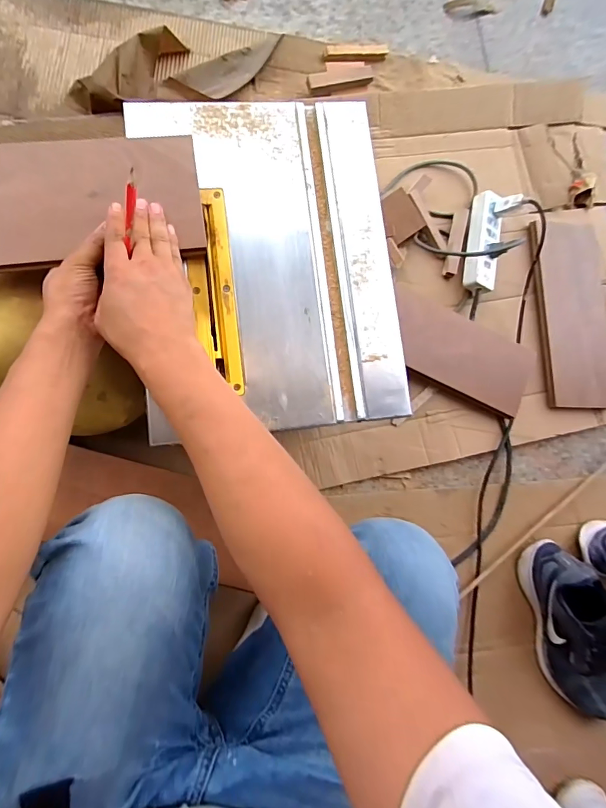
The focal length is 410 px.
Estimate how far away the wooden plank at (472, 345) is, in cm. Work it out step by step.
Edge pixels: (396, 303), (531, 374)
Real size ≈ 29.0 cm
Apparent size = √((531 − 396)² + (374 − 303)²) = 153 px
Depth = focal length × real size ÷ apparent size = 410 × 29.0 ÷ 153 = 77.7 cm
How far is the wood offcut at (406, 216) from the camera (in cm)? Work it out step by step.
Edge pixels: (386, 196), (412, 238)
Real size ≈ 9.1 cm
Apparent size = √((412 − 386)² + (238 − 196)²) = 49 px
Depth = focal length × real size ÷ apparent size = 410 × 9.1 ÷ 49 = 76.1 cm
